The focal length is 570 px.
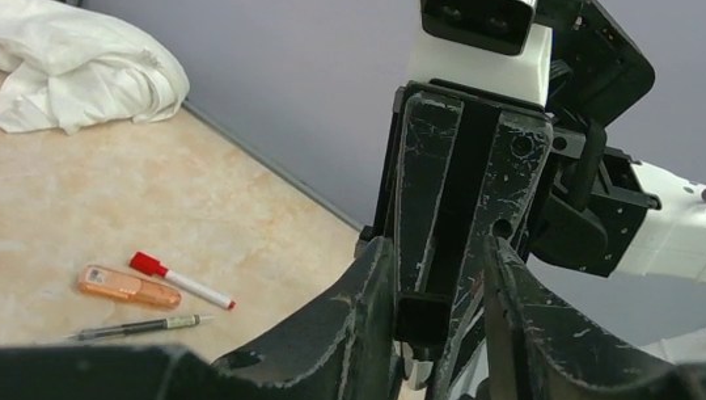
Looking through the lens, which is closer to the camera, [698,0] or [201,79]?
[698,0]

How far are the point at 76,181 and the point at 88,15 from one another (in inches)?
9.03

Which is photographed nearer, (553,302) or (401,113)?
(553,302)

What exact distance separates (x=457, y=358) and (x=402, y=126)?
0.306 feet

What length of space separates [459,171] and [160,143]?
0.57m

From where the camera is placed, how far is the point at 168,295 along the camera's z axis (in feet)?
1.84

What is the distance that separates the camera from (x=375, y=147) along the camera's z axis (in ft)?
2.58

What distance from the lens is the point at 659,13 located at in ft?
1.86

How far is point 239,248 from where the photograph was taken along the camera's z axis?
65.5cm

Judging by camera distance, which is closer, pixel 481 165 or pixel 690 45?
pixel 481 165

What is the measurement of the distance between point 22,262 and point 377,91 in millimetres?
428

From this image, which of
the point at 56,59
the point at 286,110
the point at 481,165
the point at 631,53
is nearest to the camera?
the point at 481,165

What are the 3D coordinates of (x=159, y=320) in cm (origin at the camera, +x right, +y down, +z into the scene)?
(-17.1, 10.7, 54.3)

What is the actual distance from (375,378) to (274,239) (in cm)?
59.6

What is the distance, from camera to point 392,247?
0.13 m

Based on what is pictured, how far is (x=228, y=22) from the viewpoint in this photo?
79.5cm

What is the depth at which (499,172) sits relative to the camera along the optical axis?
8.25 inches

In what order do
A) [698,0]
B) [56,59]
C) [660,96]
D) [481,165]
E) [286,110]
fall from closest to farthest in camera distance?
[481,165]
[698,0]
[660,96]
[56,59]
[286,110]

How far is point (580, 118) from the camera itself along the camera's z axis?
0.29 metres

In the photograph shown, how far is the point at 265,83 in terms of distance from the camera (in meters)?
0.81

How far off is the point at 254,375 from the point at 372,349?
3.3cm

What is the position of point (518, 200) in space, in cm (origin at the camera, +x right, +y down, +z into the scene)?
(6.3, 0.0, 20.9)

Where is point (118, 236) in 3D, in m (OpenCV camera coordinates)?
(-0.227, 0.035, 0.598)
